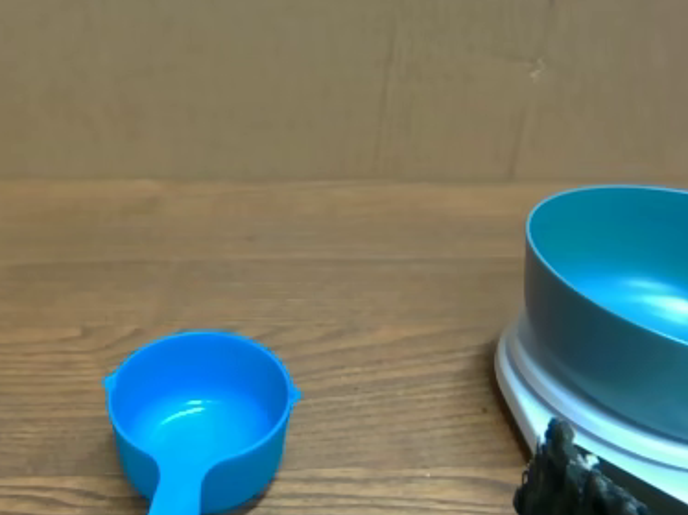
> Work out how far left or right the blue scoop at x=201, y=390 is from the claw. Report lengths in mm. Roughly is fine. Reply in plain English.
It comes to 29 millimetres left.
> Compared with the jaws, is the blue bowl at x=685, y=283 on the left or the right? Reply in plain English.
That's right.
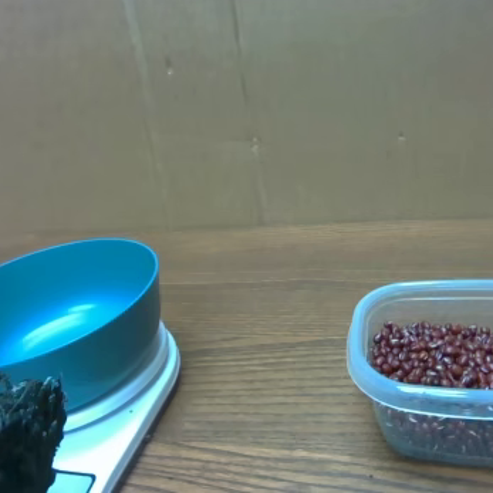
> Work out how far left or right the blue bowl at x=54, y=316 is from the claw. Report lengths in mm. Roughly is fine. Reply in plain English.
It comes to 210 millimetres left.
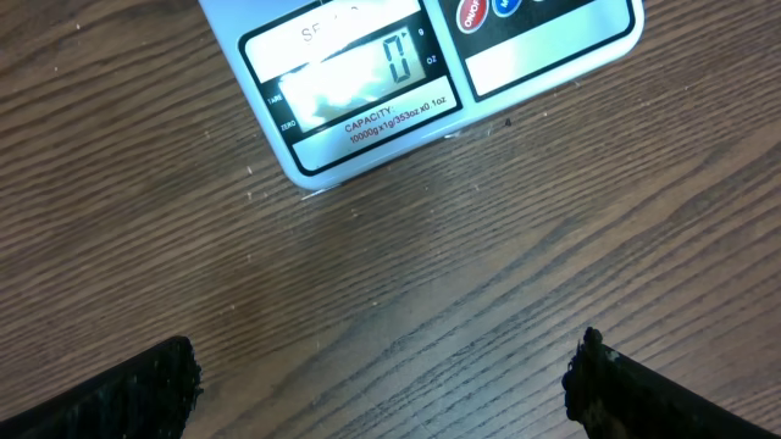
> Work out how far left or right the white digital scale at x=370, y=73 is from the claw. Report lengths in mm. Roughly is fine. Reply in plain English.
It comes to 7 millimetres left.
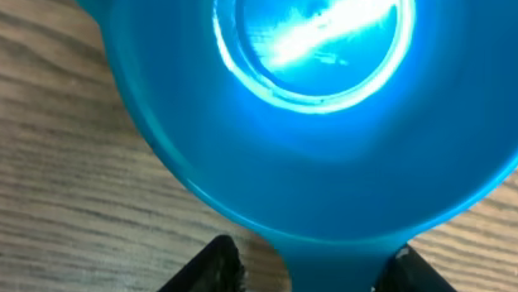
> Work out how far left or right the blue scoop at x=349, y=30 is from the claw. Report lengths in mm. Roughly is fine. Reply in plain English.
It comes to 10 millimetres right.
